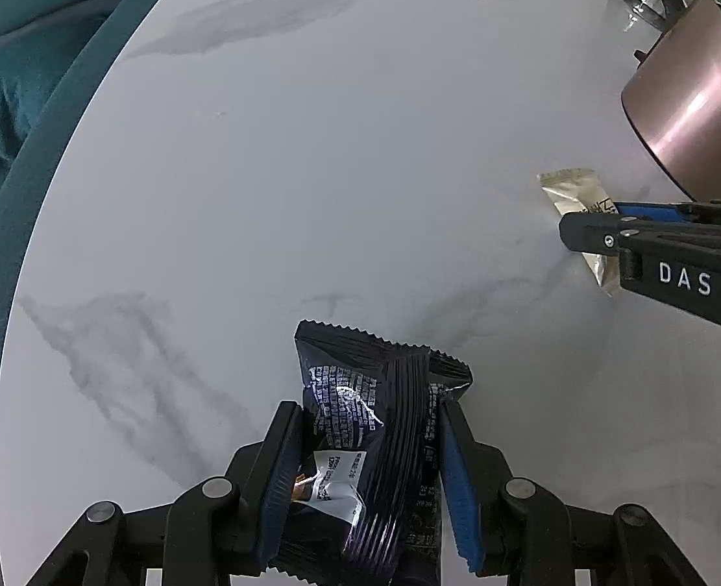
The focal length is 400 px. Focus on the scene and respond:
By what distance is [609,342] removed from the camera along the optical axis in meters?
0.158

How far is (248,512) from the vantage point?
0.223 feet

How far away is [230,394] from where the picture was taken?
133mm

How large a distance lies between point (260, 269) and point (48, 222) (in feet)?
0.384

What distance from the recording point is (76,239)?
147mm

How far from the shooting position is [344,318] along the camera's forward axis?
14.8 cm

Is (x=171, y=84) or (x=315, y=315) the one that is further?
(x=171, y=84)

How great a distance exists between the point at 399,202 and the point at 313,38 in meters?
0.140

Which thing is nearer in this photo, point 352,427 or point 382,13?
point 352,427

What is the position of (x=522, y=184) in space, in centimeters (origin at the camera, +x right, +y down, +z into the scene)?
(8.2, -5.6, 18.6)

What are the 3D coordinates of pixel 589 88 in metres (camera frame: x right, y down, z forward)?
(0.175, -0.159, 0.240)

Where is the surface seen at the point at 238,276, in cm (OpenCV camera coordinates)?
(-4.7, -0.6, 15.0)

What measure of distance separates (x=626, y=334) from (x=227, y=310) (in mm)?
179

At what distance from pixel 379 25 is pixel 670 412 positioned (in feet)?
0.963

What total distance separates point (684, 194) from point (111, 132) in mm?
372

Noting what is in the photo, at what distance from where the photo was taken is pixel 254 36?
0.701ft

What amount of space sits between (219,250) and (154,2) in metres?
0.578

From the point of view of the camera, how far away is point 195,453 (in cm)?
12.3

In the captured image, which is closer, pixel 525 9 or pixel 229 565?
pixel 229 565

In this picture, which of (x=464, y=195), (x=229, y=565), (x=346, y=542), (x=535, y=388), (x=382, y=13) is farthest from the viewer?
(x=382, y=13)

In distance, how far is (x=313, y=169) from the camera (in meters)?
0.173

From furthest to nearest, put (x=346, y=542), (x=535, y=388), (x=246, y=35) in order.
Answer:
(x=246, y=35), (x=535, y=388), (x=346, y=542)

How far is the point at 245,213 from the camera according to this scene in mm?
161
